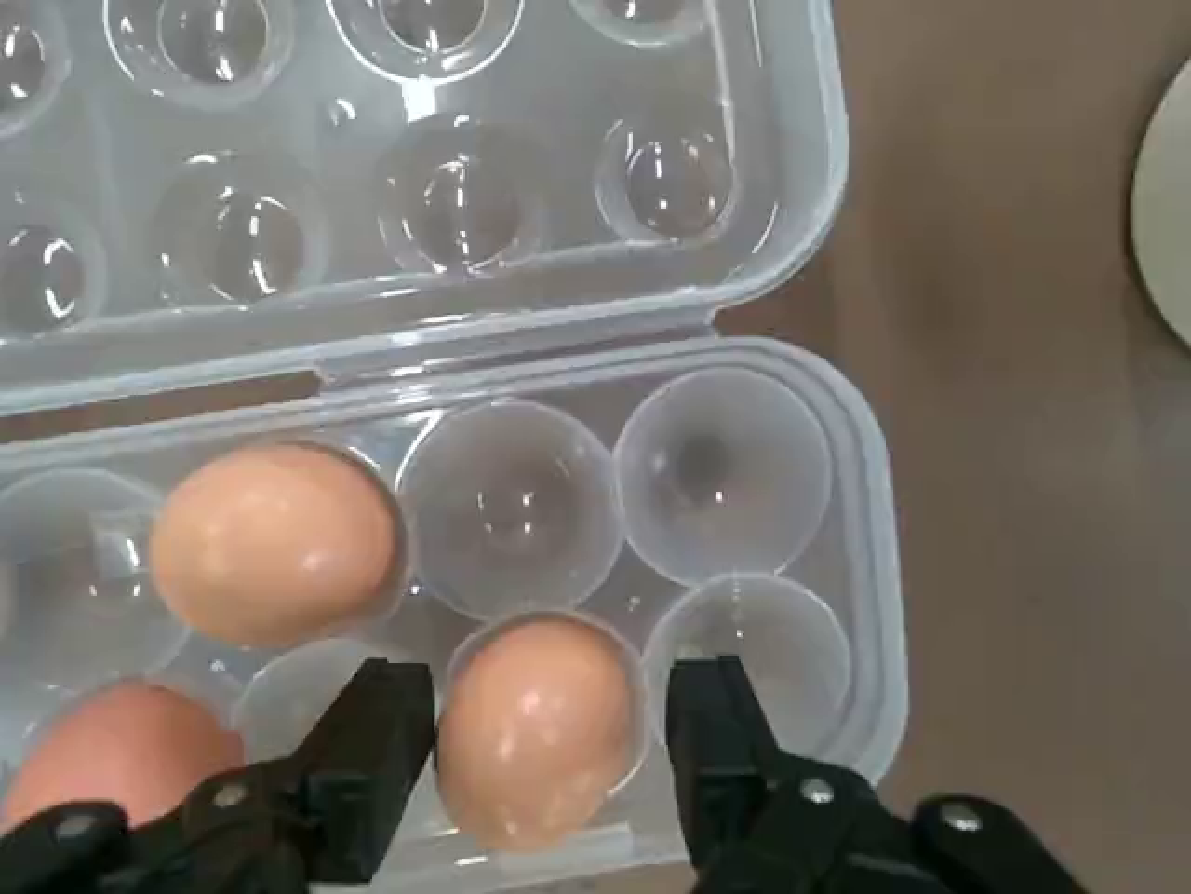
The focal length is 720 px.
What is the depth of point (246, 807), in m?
0.090
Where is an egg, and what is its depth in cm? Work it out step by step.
Pixel: (540, 717)
Opposite edges: (539, 611), (539, 846)
Span in the image = 846 - 611 = 235 px
True span ≈ 4.7 cm
Depth = focal length · true span / span in the image = 720 · 4.7 / 235 = 14.4 cm
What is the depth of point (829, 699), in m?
0.167
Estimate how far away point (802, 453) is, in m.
0.160
